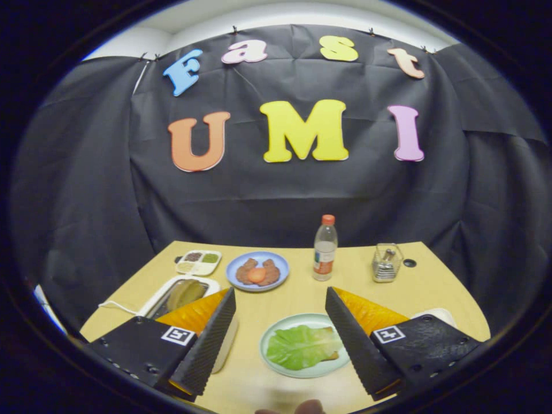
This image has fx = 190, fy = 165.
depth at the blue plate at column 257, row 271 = 54 centimeters
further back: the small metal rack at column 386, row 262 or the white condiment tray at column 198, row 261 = The white condiment tray
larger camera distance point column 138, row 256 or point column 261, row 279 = Point column 138, row 256
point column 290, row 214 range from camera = 81 centimeters
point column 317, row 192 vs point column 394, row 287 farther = Point column 317, row 192
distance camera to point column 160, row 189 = 80 centimeters
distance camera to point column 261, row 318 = 38 centimeters
